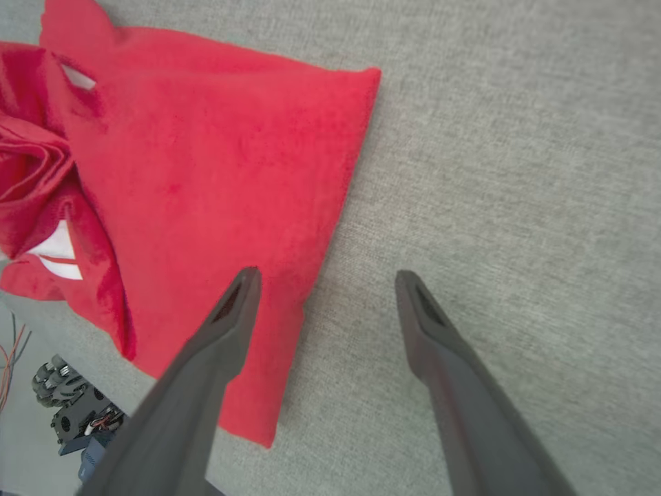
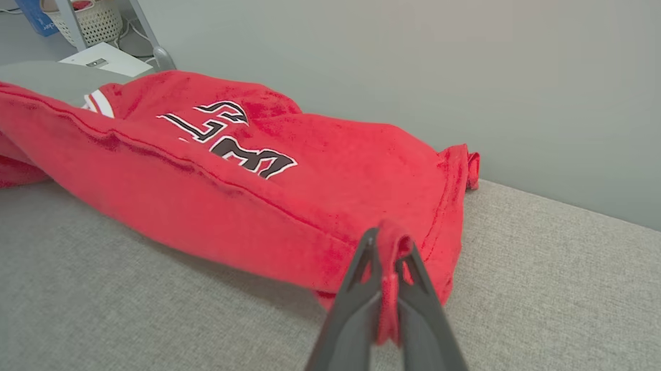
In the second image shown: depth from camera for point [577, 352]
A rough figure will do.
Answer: About 18 cm.
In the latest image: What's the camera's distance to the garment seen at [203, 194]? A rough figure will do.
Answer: About 20 cm.
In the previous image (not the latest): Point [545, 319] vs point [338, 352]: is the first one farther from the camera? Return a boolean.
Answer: False
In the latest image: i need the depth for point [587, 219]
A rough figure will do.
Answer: About 25 cm.
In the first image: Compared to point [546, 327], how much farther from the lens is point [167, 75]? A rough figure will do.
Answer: About 3 cm.
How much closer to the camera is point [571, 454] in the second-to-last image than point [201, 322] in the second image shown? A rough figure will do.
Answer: 10 cm.
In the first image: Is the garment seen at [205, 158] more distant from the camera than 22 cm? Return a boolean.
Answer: False
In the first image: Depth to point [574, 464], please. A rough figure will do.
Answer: About 12 cm.
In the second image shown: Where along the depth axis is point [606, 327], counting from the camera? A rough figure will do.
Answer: About 19 cm.
